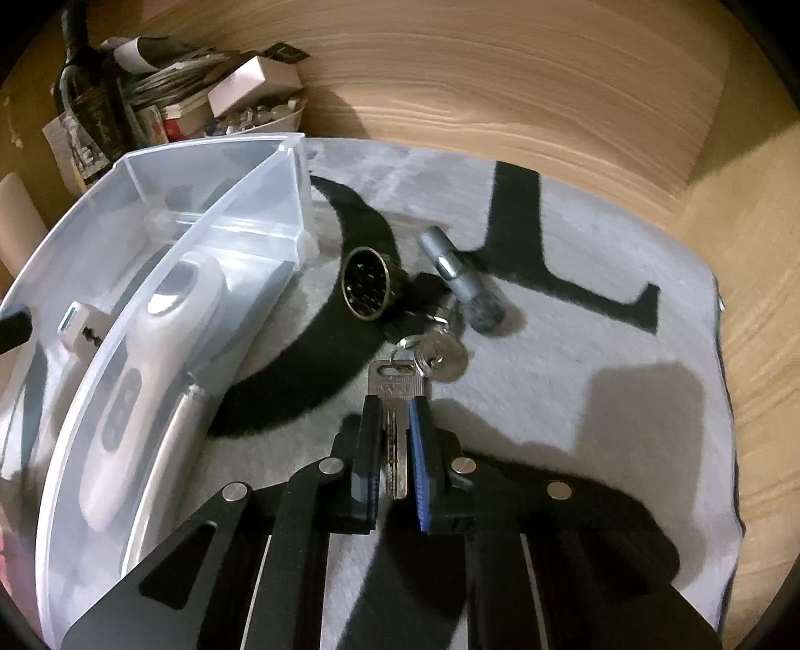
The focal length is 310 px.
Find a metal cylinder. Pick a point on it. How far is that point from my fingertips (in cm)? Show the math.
Where the fingertips would meet: pixel (393, 417), depth ≈ 12.9 cm
Metal cylinder: pixel (463, 285), depth ≈ 14.6 cm
Ahead = object depth - fingertip depth = 14.6 - 12.9 = 1.7 cm
Right of the fingertips ≈ 3.4 cm
Down from the fingertips ≈ -5.9 cm
Straight-line distance = sqrt(ahead^2 + right^2 + down^2) = sqrt(1.7^2 + 3.4^2 + (-5.9)^2) = 7.0 cm
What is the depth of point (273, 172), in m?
0.122
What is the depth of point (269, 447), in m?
0.117
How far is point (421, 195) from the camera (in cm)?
21.0
